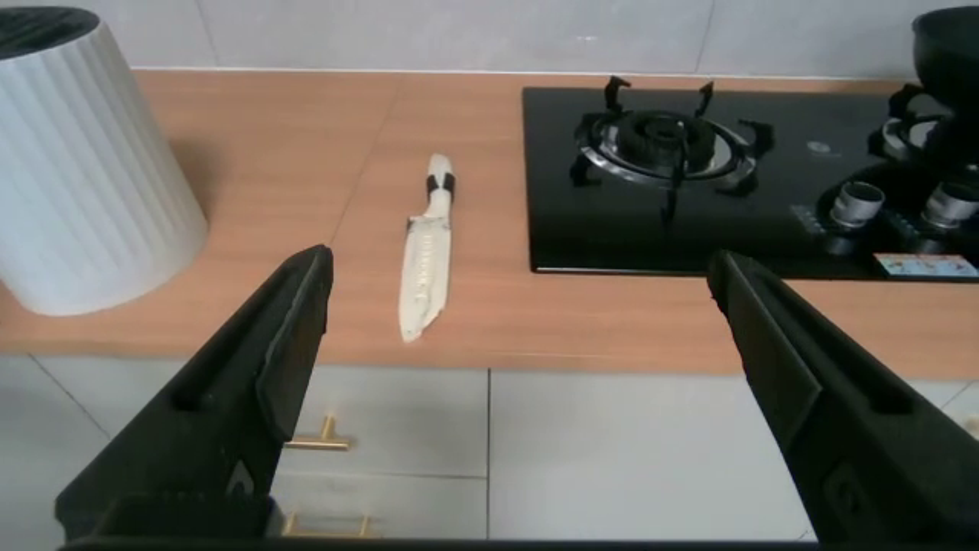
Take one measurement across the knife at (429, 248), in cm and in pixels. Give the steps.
True size ≈ 4.0 cm
Edges: (405, 246), (450, 250)
Apparent size = sqrt((450 - 405)^2 + (250 - 246)^2) = 45 px
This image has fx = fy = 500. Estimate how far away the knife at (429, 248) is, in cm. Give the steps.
Distance = focal length * true size / apparent size = 500 * 4.0 / 45 = 44.4 cm
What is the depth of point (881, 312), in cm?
41.7
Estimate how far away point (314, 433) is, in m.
0.482
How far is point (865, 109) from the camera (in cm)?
68.4
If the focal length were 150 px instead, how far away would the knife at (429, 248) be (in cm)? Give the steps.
Distance = focal length * true size / apparent size = 150 * 4.0 / 45 = 13.3 cm
